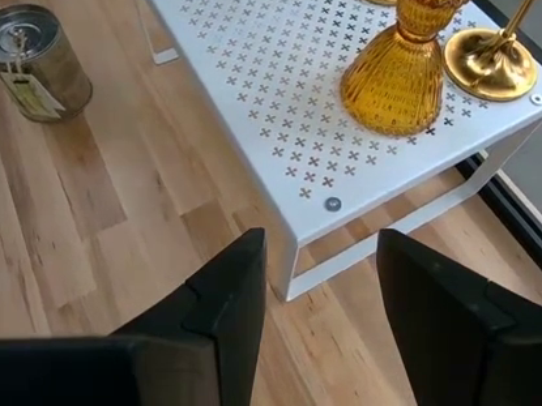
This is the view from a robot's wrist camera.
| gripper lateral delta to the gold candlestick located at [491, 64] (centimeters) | right by 12.8 |
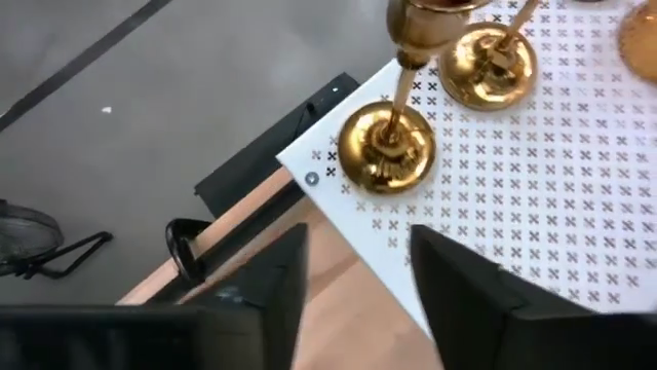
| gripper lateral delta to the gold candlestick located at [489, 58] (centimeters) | right by 9.4 |
